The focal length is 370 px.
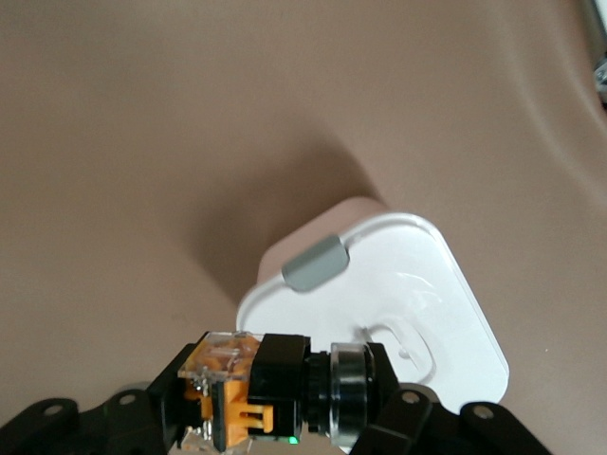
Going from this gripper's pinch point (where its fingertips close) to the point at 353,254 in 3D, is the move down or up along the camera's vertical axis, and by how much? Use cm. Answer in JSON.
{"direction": "up", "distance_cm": 4.0}

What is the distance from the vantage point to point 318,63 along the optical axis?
0.423 metres

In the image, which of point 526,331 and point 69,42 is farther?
point 526,331

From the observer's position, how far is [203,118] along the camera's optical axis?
1.421 feet

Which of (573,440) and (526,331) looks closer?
(526,331)

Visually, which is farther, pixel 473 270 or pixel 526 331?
pixel 526 331

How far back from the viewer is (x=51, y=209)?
1.491 ft

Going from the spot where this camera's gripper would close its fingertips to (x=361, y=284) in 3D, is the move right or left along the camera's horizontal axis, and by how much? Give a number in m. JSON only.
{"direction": "right", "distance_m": 0.065}

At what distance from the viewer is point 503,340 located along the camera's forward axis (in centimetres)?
62.6

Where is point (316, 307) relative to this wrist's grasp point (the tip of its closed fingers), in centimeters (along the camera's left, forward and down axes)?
(-2.0, 20.8, 1.5)

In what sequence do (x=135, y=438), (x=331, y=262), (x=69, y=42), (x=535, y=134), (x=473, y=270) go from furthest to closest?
1. (x=473, y=270)
2. (x=535, y=134)
3. (x=69, y=42)
4. (x=331, y=262)
5. (x=135, y=438)

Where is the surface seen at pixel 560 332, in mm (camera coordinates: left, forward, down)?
(-441, 634, 175)

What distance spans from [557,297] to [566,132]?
275mm

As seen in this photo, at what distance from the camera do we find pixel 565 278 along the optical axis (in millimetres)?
587

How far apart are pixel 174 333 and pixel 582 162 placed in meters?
0.634

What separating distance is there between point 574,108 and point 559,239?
0.637ft

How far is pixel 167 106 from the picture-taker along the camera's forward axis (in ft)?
1.389

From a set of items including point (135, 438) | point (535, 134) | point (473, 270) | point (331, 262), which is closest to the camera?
point (135, 438)

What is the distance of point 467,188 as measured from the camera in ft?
1.659

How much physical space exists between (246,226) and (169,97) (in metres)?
0.181

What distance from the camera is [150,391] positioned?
0.116m

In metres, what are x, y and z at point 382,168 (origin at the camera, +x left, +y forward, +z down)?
(-0.100, 0.481, -0.083)

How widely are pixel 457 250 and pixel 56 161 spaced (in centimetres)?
54.5

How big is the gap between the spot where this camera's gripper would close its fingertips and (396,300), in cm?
24.0

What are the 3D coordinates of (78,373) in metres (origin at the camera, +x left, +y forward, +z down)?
(0.349, 0.557, 0.218)

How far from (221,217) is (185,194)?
0.054 meters

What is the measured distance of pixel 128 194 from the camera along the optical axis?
0.458 meters
